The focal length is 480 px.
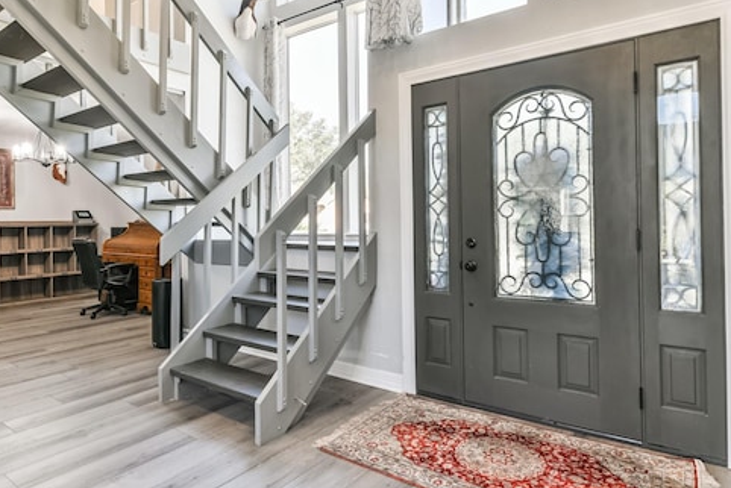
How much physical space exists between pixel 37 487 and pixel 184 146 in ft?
7.10

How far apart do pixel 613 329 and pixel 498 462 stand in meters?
0.93

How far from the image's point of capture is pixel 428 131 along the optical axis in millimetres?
3230

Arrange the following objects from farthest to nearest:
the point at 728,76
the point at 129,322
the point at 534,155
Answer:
the point at 129,322, the point at 534,155, the point at 728,76

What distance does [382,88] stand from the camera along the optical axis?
11.1 feet

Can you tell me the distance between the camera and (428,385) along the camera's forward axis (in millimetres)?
3275

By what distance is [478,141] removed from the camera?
300cm

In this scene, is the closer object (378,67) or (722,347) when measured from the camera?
(722,347)

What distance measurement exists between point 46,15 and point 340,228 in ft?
6.73

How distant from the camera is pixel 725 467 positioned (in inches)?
95.4

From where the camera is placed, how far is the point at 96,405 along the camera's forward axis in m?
3.04

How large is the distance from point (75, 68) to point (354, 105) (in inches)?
93.3

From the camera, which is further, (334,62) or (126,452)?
(334,62)

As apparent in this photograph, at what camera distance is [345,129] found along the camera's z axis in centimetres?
450

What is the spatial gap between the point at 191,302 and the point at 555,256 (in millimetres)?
3335

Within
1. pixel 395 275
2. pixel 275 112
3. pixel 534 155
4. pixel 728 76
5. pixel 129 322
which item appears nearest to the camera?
pixel 728 76

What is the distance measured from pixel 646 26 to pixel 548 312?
1.58 metres

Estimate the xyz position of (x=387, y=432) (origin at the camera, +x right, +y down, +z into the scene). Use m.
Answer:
(0.11, 1.03, 2.73)

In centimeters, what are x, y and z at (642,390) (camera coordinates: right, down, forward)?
(140, 74, 261)

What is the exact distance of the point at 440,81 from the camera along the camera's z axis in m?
3.13

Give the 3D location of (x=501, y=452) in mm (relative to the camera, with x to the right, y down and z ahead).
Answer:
(668, 1034, 2522)

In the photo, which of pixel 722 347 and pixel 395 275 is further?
pixel 395 275

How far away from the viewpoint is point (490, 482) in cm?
224
